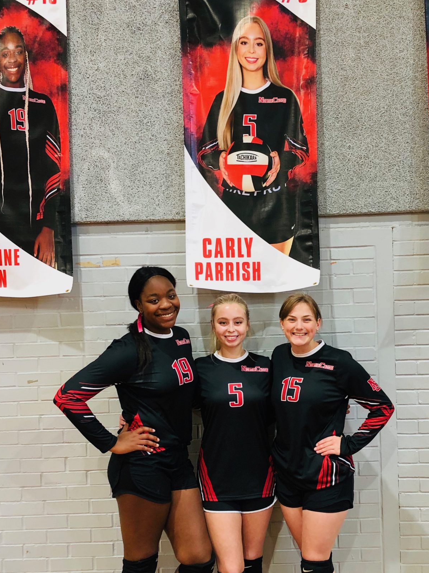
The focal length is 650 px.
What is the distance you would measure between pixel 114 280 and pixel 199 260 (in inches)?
17.9

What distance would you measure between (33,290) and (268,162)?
1338 millimetres

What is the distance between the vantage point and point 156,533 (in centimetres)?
289

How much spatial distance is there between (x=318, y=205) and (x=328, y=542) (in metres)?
1.64

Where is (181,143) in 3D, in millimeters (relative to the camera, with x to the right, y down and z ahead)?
(-163, -713, 3372)

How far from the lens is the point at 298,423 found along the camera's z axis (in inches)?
113

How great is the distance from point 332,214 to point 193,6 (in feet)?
4.00

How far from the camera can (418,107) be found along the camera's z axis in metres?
3.32

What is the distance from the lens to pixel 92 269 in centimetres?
337

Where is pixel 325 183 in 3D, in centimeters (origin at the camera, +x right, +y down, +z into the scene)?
(56, -52, 333)

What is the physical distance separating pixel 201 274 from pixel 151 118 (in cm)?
82

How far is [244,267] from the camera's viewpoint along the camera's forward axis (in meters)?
3.28

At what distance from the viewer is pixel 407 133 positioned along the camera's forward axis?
130 inches

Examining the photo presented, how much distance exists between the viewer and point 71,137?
340cm

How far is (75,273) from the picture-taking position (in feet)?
11.1

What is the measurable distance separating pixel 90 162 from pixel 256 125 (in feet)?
2.81

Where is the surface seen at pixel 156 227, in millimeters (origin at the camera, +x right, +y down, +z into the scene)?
(-290, -292, 3368)

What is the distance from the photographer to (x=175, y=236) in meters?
3.36
